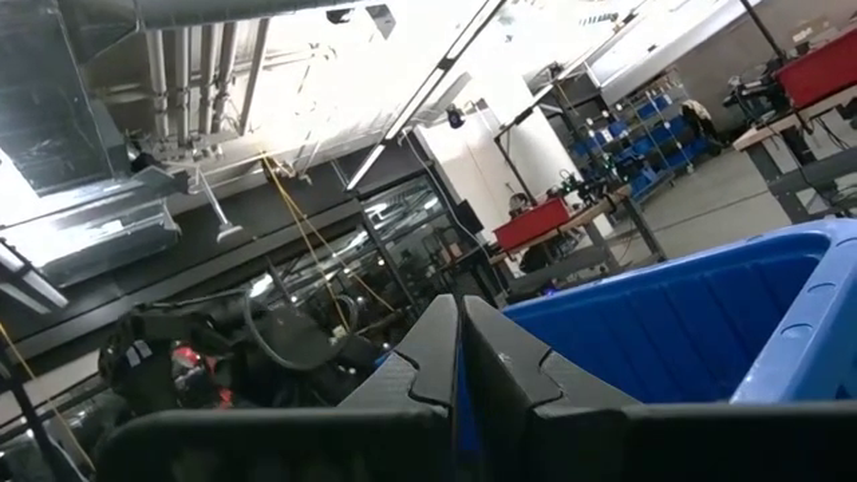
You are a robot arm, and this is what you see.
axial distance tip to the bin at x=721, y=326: 15 centimetres
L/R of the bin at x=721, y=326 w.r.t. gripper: Right
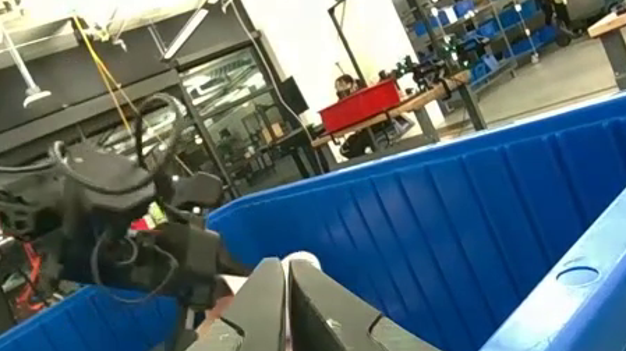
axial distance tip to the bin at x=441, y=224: 24 centimetres
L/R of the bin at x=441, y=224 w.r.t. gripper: Right
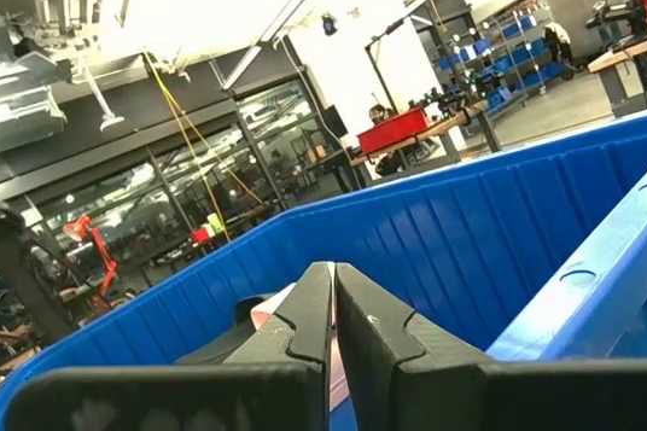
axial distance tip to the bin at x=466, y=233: 23 centimetres
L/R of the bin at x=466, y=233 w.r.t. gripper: Right
